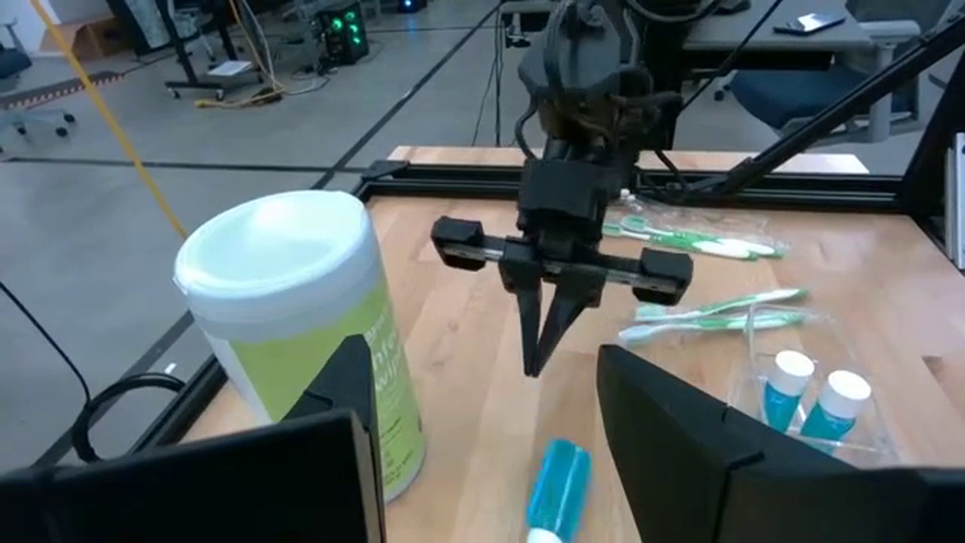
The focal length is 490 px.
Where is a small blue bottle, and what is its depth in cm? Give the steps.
Location: (833, 417)
Edge pixels: (822, 437), (855, 374)
Size in pixels = sqrt((855 - 822)^2 + (437 - 374)^2) = 71 px
Real size ≈ 4.6 cm
Distance from the camera = focal length * real size / size in pixels = 490 * 4.6 / 71 = 31.7 cm
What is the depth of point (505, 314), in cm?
51.4
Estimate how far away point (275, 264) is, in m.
0.24
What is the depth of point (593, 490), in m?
0.36
